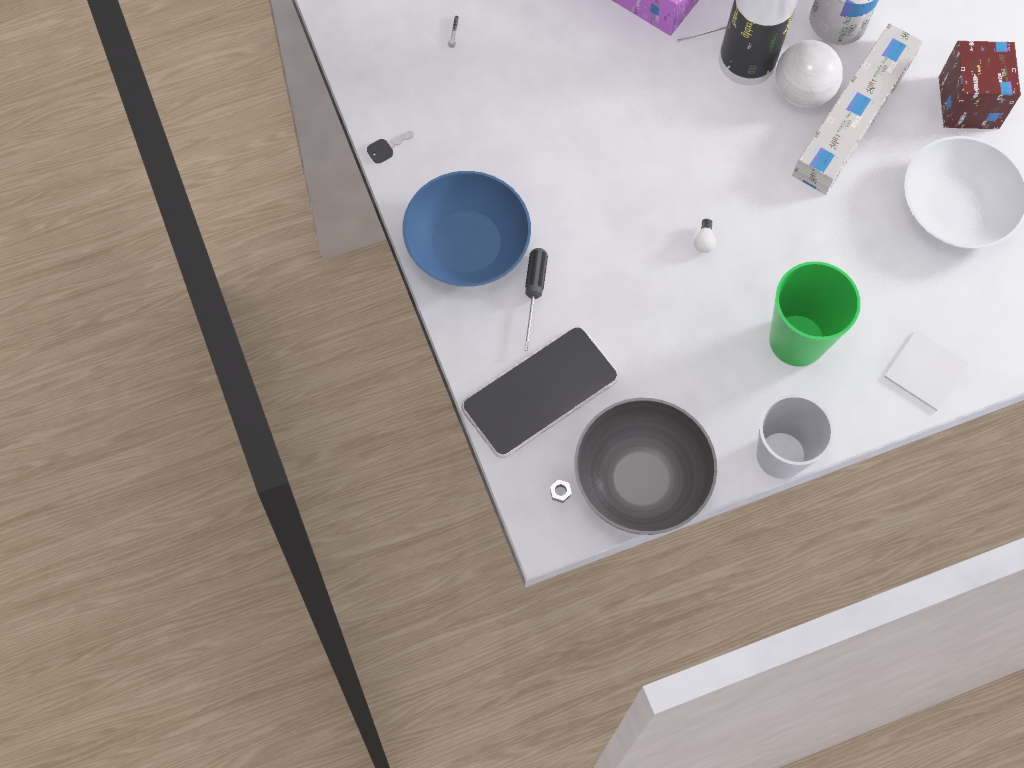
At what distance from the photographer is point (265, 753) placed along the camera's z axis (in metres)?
2.39

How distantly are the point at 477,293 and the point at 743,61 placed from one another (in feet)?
1.28

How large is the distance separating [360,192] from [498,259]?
2.860 feet

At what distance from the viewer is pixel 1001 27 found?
5.933 feet

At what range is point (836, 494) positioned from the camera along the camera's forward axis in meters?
2.55

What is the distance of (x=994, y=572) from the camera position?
43.20 inches

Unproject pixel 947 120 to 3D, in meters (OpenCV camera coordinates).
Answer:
(0.479, -0.290, 1.745)

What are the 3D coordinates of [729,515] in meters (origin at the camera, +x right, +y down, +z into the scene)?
(0.348, 0.210, 2.537)

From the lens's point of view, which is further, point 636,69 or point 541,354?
point 636,69

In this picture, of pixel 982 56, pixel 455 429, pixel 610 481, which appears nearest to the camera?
pixel 610 481

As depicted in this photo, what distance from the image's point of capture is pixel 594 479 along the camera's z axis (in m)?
1.59

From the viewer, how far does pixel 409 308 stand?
2.65 meters

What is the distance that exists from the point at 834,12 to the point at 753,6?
0.467 feet

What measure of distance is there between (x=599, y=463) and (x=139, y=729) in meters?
1.12

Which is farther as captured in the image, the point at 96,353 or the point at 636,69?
the point at 96,353

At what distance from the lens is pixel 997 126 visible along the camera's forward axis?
5.758 feet

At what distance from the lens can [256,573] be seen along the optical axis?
2482mm
